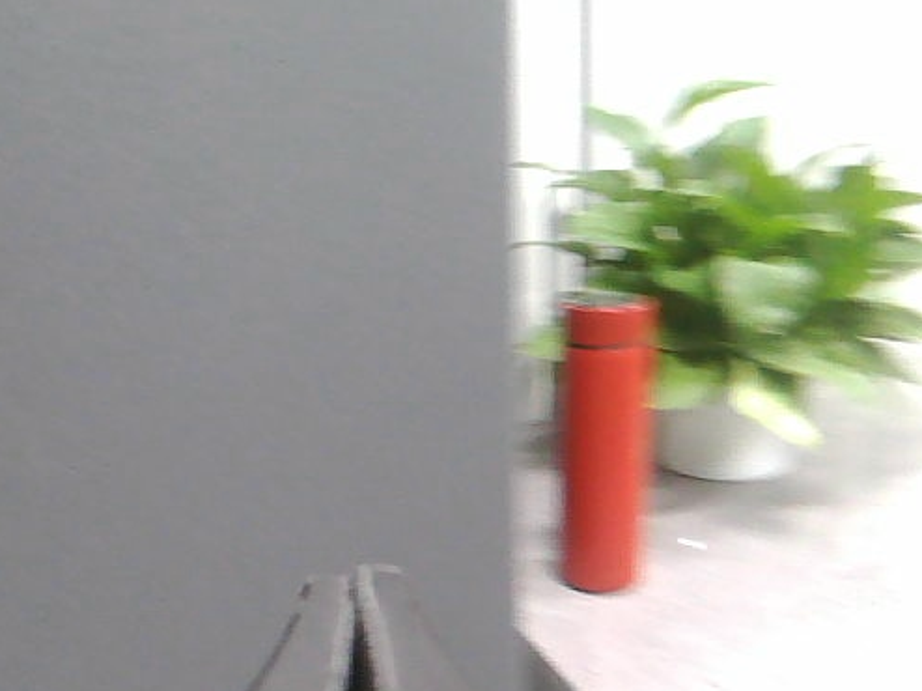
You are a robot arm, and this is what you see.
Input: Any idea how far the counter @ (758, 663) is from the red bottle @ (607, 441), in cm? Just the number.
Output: 18.5
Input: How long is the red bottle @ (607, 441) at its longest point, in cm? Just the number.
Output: 24.0
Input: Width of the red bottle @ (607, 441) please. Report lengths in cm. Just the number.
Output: 7.3
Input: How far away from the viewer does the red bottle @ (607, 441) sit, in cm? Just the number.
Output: 71.0
